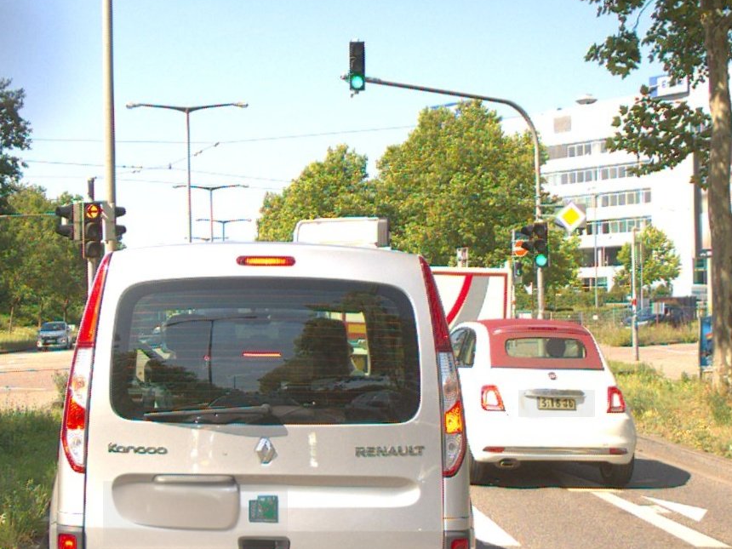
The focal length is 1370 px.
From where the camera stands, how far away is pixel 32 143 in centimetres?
7373

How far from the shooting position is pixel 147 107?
59.3 m

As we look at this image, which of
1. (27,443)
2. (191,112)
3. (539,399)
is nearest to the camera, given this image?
(539,399)

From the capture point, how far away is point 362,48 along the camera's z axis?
24.0 meters

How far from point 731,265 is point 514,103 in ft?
24.1

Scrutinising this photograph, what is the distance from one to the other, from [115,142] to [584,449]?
13.5 meters

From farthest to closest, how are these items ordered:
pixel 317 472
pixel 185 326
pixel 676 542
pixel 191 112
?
pixel 191 112, pixel 676 542, pixel 185 326, pixel 317 472

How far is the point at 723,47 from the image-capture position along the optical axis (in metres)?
19.6

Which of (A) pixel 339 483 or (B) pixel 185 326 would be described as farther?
(B) pixel 185 326

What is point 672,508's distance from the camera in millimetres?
11530

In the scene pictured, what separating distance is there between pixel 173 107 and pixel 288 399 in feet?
181

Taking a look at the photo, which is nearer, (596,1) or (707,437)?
(707,437)

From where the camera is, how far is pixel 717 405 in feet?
58.7

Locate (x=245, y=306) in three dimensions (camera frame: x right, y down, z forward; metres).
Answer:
(-0.67, 0.17, 7.56)

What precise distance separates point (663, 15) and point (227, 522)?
629 inches

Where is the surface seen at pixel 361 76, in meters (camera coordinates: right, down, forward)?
(-0.09, -3.27, 23.97)

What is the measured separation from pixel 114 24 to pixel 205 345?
1770 centimetres

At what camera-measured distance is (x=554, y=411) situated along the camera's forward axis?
1249 cm

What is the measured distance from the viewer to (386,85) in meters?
24.5

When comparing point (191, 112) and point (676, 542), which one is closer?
point (676, 542)

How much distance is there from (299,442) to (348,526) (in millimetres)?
369

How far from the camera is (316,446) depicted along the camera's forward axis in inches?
209

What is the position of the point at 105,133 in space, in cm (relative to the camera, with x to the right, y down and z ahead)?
(-452, -235, 2365)
